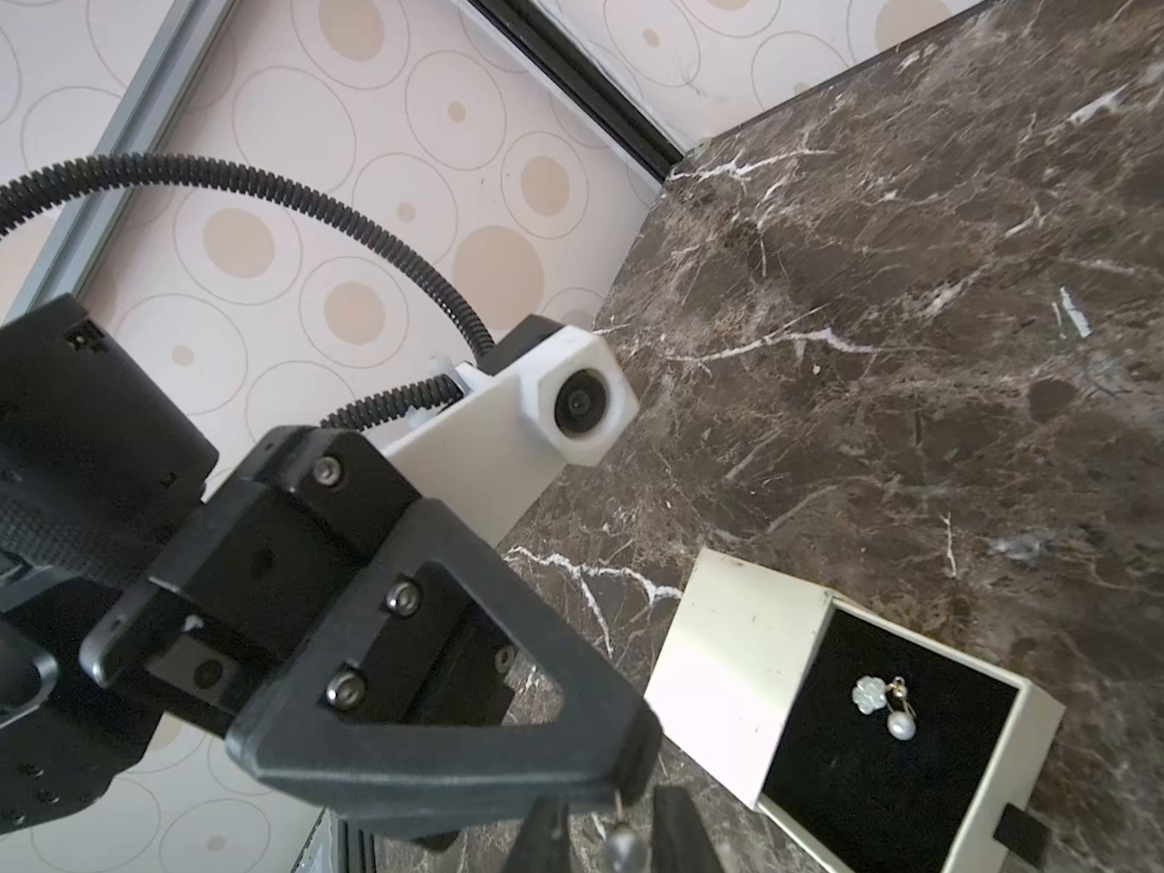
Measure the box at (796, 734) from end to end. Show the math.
True span ≈ 13.7 cm
Endpoints: (655, 670), (997, 825)
Span in the image = sqrt((997 - 655)^2 + (825 - 670)^2) = 375 px
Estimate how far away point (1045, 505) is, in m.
0.205
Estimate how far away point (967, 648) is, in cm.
20.8
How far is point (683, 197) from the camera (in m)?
0.583
